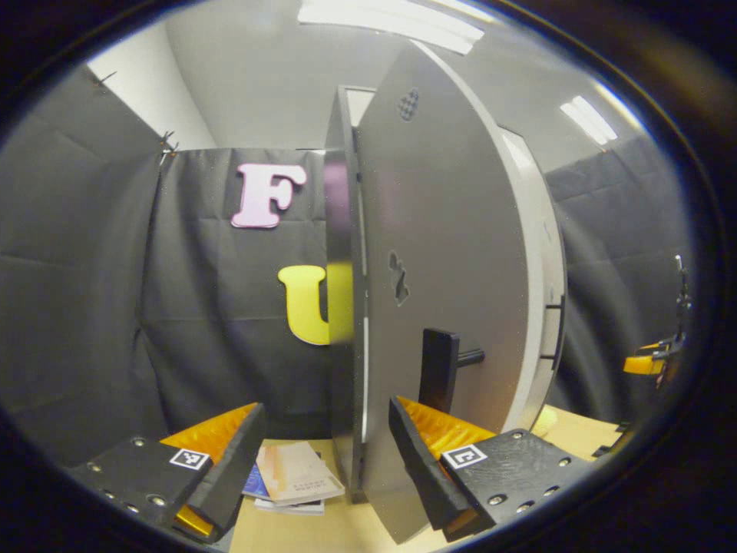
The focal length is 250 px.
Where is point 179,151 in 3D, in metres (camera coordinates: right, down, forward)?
(-0.782, -0.643, 0.696)

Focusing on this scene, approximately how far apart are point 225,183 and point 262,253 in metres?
0.373

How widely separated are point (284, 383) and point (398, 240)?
712 millimetres

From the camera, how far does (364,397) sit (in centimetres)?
34.5

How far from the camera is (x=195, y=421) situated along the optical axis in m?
0.530

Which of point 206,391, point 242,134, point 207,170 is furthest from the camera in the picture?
point 242,134

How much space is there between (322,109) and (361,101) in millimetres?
1962

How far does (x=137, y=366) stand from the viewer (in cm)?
43.0

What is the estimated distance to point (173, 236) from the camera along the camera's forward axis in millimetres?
637

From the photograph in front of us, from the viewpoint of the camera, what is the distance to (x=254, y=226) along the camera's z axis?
2.609 feet

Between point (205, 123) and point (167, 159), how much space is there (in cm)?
153.7

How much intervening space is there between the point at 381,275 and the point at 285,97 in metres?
2.251

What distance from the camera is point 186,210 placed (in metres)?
0.677

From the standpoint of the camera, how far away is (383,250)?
31.4cm

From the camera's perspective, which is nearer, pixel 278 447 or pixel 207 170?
pixel 278 447

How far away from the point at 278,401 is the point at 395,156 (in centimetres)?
85.1

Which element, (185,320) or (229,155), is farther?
(229,155)

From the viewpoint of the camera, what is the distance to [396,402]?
133 millimetres

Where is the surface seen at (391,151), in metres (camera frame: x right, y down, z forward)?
(0.037, -0.175, 0.270)

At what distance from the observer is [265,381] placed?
2.284 ft

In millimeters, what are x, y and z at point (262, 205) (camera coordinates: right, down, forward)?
(-386, -307, 819)

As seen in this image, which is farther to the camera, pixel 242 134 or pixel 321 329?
pixel 242 134

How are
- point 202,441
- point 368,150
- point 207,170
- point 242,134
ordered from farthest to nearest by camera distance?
point 242,134
point 207,170
point 368,150
point 202,441
